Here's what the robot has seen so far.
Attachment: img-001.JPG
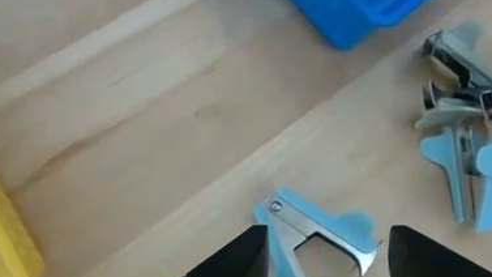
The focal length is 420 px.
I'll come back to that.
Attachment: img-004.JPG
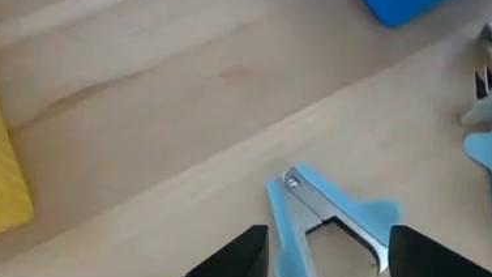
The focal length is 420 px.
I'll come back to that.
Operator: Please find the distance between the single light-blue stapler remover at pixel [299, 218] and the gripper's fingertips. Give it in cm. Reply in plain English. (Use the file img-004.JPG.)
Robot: Looks like 6 centimetres.
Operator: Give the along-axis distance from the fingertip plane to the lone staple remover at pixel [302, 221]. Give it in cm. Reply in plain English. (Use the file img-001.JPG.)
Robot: 7 centimetres forward.
